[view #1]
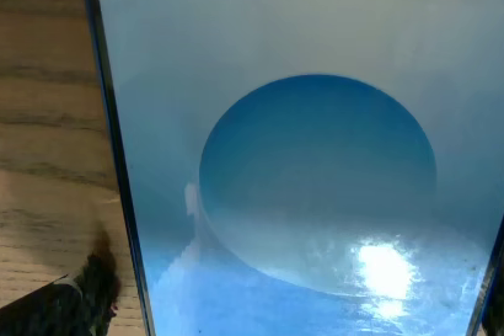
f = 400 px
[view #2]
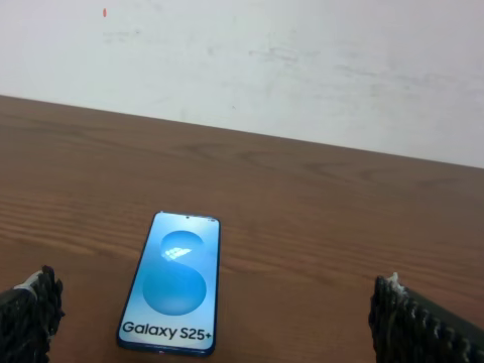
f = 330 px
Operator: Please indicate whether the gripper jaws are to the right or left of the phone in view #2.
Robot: right
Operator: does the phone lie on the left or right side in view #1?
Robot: right
